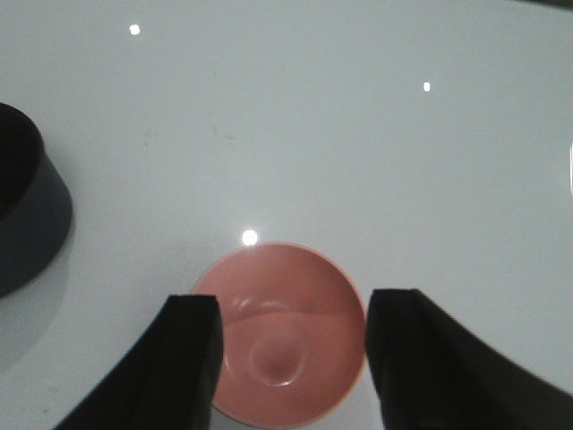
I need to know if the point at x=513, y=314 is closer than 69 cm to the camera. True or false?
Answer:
True
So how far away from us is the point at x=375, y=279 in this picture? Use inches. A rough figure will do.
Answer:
16 in
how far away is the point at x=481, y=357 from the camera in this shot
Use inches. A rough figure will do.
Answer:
3 in
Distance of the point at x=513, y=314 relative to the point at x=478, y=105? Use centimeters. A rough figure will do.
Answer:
27 cm
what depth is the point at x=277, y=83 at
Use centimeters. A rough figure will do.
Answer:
56 cm
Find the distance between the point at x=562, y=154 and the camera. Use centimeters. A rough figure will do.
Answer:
49 cm
